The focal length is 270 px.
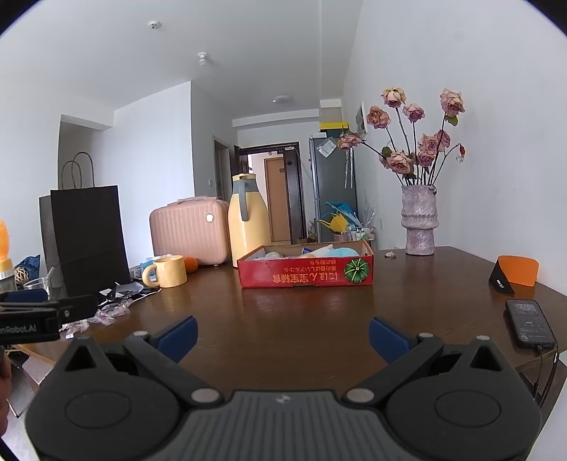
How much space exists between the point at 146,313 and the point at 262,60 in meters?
3.110

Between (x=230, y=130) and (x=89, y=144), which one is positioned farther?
(x=230, y=130)

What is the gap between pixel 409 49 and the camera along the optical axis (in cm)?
91.6

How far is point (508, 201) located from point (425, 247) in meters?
0.342

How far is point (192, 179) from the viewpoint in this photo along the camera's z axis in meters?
3.016

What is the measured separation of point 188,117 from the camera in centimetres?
286.1

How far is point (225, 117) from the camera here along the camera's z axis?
417.3 centimetres

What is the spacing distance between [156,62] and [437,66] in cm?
284.0

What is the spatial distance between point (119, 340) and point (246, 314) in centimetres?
25.0

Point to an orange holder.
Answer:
(517, 271)

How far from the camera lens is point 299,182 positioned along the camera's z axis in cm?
506.9

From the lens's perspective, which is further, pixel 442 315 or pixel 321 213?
pixel 321 213

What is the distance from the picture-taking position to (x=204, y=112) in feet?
10.737

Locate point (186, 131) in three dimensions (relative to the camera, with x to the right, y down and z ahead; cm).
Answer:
(-123.1, -155.5, 290.2)

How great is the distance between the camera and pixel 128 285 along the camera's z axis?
61.5cm

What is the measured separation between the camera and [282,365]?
0.322 metres

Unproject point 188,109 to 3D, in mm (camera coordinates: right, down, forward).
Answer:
(-1226, -1862, 2839)

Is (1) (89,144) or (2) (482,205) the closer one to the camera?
(2) (482,205)
